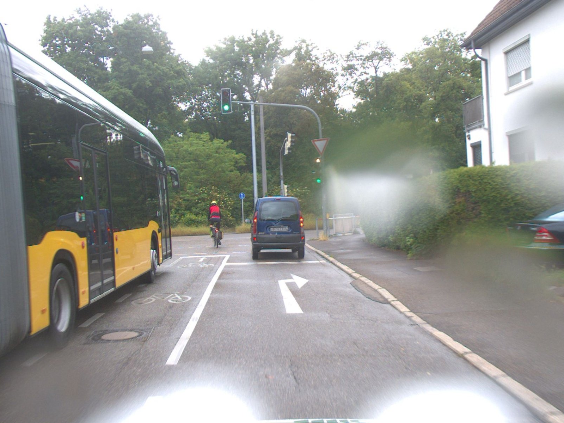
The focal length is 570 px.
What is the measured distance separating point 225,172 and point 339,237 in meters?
21.9

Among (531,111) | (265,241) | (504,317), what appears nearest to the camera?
(504,317)

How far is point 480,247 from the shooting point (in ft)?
40.4

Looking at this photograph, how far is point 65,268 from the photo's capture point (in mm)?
6980

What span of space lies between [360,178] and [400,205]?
35240 millimetres

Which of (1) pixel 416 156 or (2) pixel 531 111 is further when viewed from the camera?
(1) pixel 416 156

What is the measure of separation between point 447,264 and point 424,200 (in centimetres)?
165

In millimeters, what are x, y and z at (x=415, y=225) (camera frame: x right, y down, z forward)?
(3546, 349, 14941)

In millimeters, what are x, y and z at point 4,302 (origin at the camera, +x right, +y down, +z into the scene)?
(-2478, 773, 5221)

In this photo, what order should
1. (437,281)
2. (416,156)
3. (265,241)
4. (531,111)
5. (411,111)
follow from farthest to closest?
(411,111) > (416,156) > (531,111) > (265,241) > (437,281)

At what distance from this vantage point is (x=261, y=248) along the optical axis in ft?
56.6

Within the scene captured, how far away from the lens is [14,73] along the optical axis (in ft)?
18.2

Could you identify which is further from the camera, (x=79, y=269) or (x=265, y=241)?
(x=265, y=241)

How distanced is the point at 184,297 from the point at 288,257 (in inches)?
316

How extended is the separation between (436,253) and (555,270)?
17.0 feet

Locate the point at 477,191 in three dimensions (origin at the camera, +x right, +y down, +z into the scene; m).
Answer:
(4.25, -0.42, 12.23)

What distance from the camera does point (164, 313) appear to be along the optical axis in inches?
334

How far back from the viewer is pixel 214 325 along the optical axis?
24.9ft

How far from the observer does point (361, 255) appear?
16.8 m

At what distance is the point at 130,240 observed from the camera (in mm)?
10326

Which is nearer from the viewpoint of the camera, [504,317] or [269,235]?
[504,317]

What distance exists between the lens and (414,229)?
591 inches

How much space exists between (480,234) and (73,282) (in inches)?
338
